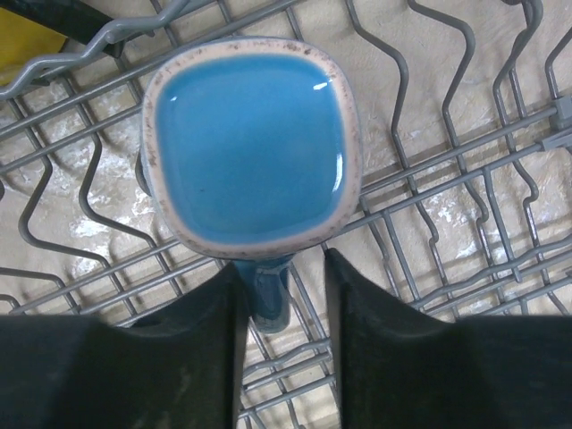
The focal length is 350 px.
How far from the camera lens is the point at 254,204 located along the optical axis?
8.2 cm

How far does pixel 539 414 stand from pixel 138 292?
203 millimetres

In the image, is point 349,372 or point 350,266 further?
point 350,266

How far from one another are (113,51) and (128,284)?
0.12m

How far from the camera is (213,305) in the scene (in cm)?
8.7

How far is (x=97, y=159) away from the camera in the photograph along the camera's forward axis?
0.595ft

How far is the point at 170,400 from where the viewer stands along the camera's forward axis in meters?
0.06

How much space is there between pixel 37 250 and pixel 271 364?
14.9cm

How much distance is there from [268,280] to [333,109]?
0.06m

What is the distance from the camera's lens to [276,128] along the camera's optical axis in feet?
0.26

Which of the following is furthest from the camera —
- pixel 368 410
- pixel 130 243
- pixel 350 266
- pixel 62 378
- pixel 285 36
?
pixel 130 243

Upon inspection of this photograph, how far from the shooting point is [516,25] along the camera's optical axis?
0.18 m

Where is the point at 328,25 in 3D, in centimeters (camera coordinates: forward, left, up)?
(17.4, -1.8, 9.7)

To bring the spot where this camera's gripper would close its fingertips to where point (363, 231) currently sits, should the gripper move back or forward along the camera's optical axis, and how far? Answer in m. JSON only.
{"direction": "forward", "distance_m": 0.051}

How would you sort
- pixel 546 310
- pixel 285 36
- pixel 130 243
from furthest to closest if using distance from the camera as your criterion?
1. pixel 546 310
2. pixel 130 243
3. pixel 285 36

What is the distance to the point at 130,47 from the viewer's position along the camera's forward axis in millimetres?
171

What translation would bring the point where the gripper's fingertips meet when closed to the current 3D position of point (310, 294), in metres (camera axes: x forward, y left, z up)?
(0.058, -0.012, -0.029)

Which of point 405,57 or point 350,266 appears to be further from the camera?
point 405,57

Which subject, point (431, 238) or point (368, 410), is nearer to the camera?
point (368, 410)

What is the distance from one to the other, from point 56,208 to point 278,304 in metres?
0.15

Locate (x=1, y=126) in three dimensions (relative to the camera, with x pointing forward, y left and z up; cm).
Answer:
(17.7, 14.8, 4.7)

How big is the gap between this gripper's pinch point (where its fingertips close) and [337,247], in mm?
60

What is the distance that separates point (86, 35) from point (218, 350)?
4.95 inches

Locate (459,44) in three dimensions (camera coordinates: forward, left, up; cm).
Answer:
(18.0, -8.7, 9.1)

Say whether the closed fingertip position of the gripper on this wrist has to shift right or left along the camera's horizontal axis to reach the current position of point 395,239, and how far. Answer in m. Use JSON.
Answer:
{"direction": "right", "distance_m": 0.060}

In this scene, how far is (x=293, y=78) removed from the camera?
0.08m

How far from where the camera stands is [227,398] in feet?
0.30
